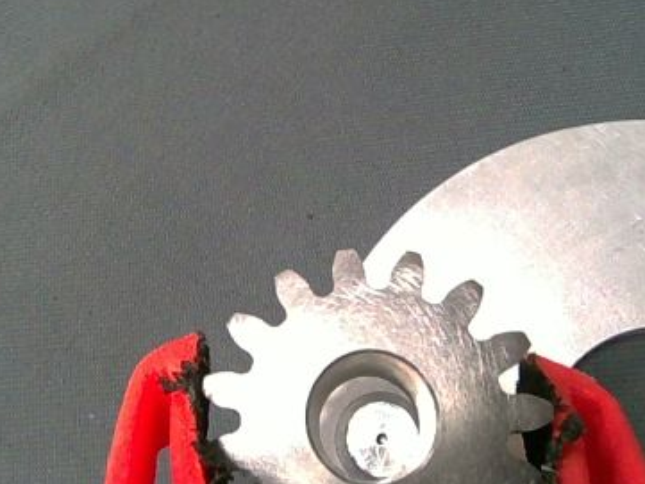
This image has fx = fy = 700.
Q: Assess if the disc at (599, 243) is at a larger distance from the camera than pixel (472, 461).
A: Yes
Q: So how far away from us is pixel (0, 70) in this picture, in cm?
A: 16.3 cm
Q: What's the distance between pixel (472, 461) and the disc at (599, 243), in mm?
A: 69 mm
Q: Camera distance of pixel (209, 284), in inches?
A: 5.7 in
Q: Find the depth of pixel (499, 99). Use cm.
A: 15.1 cm
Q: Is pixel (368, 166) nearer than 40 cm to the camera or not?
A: Yes
